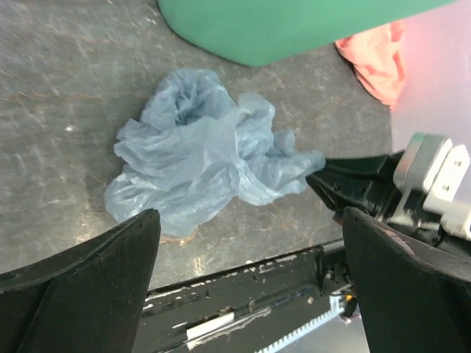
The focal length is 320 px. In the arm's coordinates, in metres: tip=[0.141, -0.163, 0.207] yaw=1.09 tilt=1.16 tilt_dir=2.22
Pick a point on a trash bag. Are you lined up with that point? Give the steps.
Trash bag: at (202, 151)
Spot straight below the gripper: (97, 214)
Offset right in the picture: about 0.041 m
Offset up in the picture: about 0.049 m
Picture right, in the arm's axes = (cos(yaw), sin(yaw)) = (cos(1.09), sin(1.09)) = (0.462, 0.887)
Picture up, in the arm's axes = (-sin(yaw), cos(yaw)) = (-0.887, 0.462)
Move = offset right * picture right + offset up * picture up = 0.041 * (0.462, 0.887) + 0.049 * (-0.887, 0.462) = (-0.025, 0.059) m
Goal = tip + move = (0.141, -0.163) + (-0.025, 0.059) = (0.116, -0.104) m
Distance to move = sqrt((-0.025)^2 + 0.059^2) = 0.064 m
Lined up (within 0.02 m)? 0.064 >= 0.02, so no
